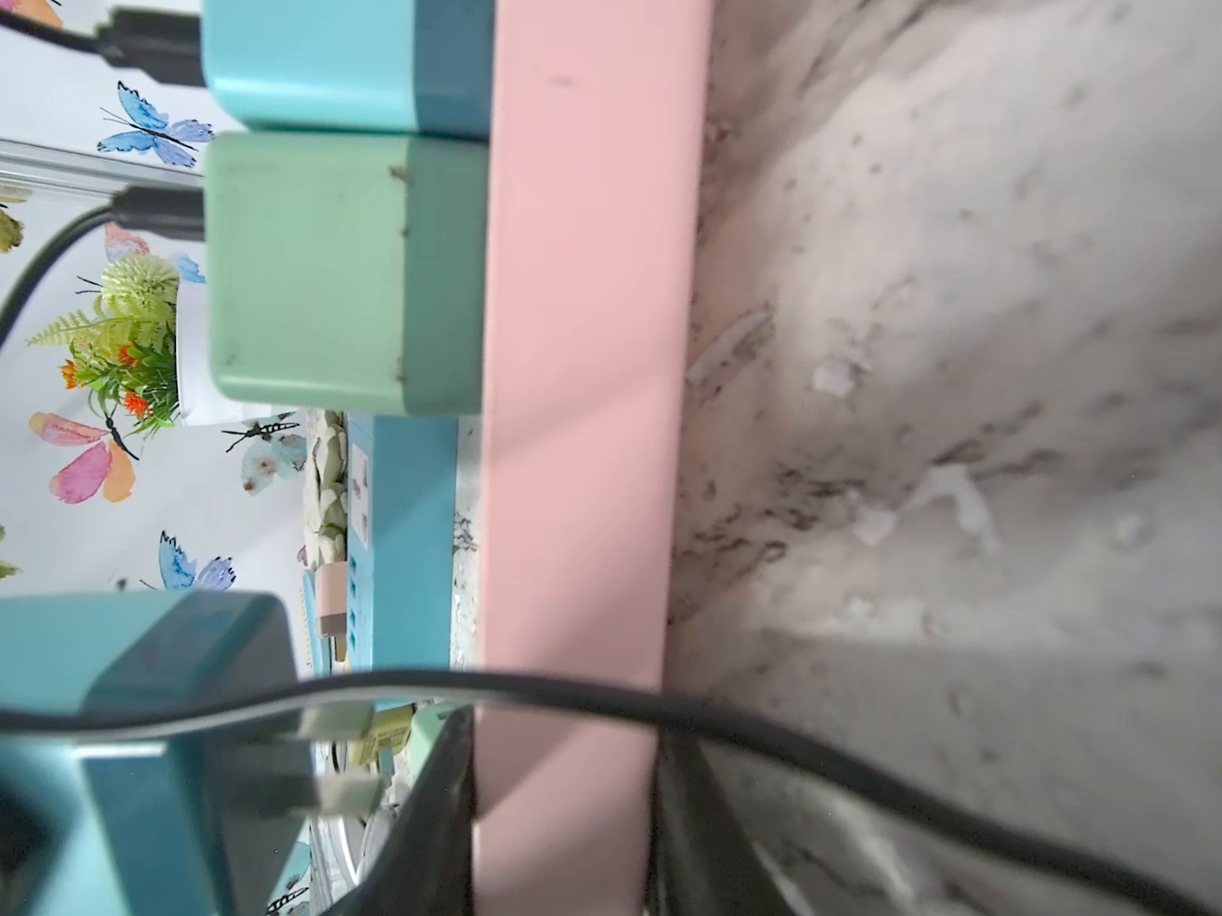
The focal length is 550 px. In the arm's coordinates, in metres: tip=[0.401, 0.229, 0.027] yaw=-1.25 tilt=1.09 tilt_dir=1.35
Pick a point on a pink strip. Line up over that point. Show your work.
Pink strip: pixel (602, 14)
Where the gripper would land: (654, 709)
Gap right in the image ≈ 0.030 m, after correcting for the viewing angle (in raw pixels, the point is left of the landing spot)
Gap up in the image ≈ 0.096 m
Image right, in the arm's axes = (cos(yaw), sin(yaw)) = (cos(-1.25), sin(-1.25)) = (0.315, -0.949)
Image up, in the arm's axes = (-sin(yaw), cos(yaw)) = (0.949, 0.315)
Move = gap right * image right + gap up * image up = 0.030 * (0.315, -0.949) + 0.096 * (0.949, 0.315) = (0.101, 0.002) m
New position = tip + move = (0.401, 0.229) + (0.101, 0.002) = (0.502, 0.231) m
Length of the move = sqrt(0.101^2 + 0.002^2) = 0.101 m
Already lined up (within 0.02 m)? 0.101 >= 0.02, so no
